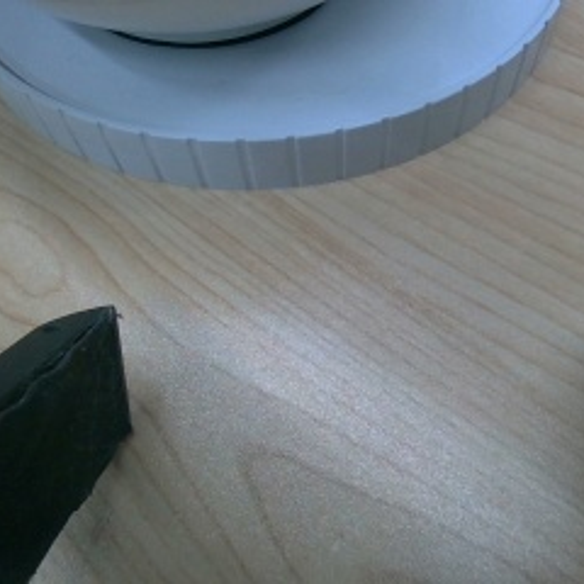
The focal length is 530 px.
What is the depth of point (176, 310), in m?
0.106
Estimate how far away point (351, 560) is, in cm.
8.5
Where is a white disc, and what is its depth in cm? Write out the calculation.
Pixel: (283, 83)
Opposite edges: (1, 94), (512, 94)
Span in the image = 512 - 1 = 511 px
Real span ≈ 12.0 cm
Distance = focal length * real span / span in the image = 530 * 12.0 / 511 = 12.4 cm
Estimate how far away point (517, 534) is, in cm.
8.7
